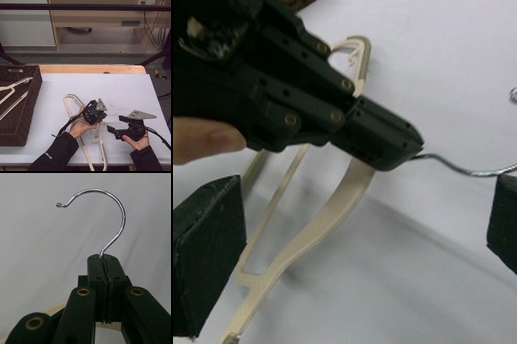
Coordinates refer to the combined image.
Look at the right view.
How far from the camera would you say the spot at (369, 330) is, in cm? No need to be exact. Tell me briefly. Approximately 16 cm.
Which is the more faraway one, the spot at (438, 176) or the spot at (321, 292)? Tell me briefly. The spot at (438, 176), I'd say.
What distance separates the spot at (384, 43) from the camera, in cm? No need to be exact. Tell me briefly. Looks like 34 cm.
please estimate depth for the spot at (318, 101)
Give it in cm. No need to be exact. Tell me briefly. The camera is 13 cm from the spot at (318, 101).
Guess how far the spot at (303, 329) is from the lens. Give it in cm. No need to be exact. Tell me briefly. Roughly 16 cm from the viewpoint.
How far away from the viewer does the spot at (515, 312) sit, in cm? No need to be exact. Tell me briefly. It's roughly 15 cm from the lens.
How far is the spot at (384, 43) to the spot at (321, 292), in cm? No need to be exact. Tell me briefly. Approximately 27 cm.
